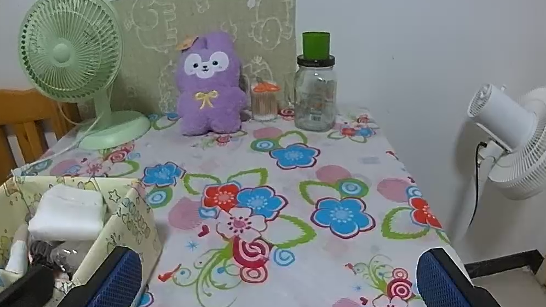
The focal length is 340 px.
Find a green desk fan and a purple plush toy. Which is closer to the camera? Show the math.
Green desk fan: at (69, 33), depth ~ 47.5 cm
Purple plush toy: at (212, 102), depth ~ 63.7 cm
Depths: 47.5 < 63.7
Closer: green desk fan
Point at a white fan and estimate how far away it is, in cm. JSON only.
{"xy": [534, 132], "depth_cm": 59.4}
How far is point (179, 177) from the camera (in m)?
0.516
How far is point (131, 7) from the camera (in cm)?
66.8
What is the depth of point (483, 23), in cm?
68.9
